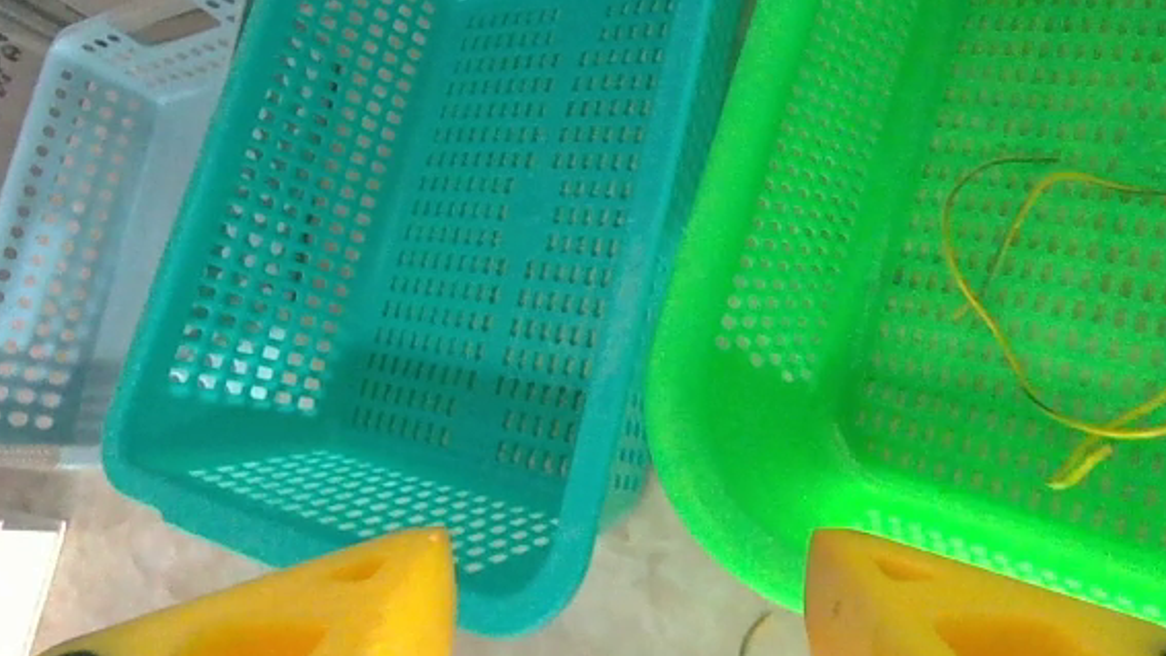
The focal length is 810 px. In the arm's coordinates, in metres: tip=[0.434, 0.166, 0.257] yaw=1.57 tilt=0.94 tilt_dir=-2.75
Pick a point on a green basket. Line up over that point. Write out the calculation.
Green basket: at (790, 276)
Where the gripper would land: (930, 585)
Offset right in the image ≈ -0.027 m
Offset up in the image ≈ 0.107 m
Image right, in the arm's axes = (cos(yaw), sin(yaw)) = (cos(1.57), sin(1.57)) = (0.001, 1.000)
Image up, in the arm's axes = (-sin(yaw), cos(yaw)) = (-1.000, 0.001)
Move = offset right × image right + offset up × image up = -0.027 × (0.001, 1.000) + 0.107 × (-1.000, 0.001) = (-0.107, -0.027) m
Goal = tip + move = (0.434, 0.166) + (-0.107, -0.027) = (0.327, 0.139) m
Distance to move = √((-0.107)² + (-0.027)²) = 0.110 m
Lined up before the move (within 0.02 m)? 0.110 ≥ 0.02, so no
